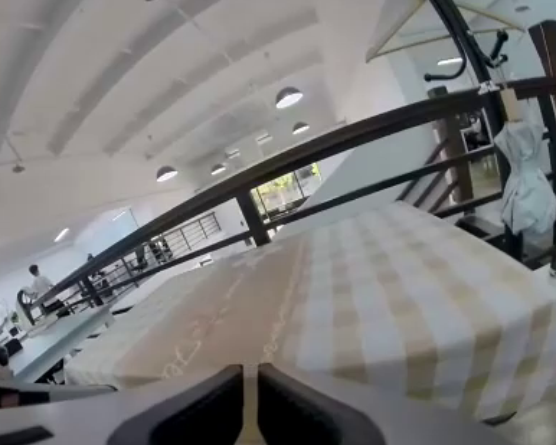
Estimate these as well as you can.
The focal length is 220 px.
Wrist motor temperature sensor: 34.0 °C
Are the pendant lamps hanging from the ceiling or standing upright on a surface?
Hanging from the ceiling
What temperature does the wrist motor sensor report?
34.0 °C
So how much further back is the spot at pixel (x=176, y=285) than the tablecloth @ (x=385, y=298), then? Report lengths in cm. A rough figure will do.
46cm.
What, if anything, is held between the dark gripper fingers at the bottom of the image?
Nothing
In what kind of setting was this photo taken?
The photo was taken in a bright indoor space with a high white ceiling and dark railings.
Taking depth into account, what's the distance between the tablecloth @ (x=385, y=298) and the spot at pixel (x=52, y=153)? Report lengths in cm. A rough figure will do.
540cm.
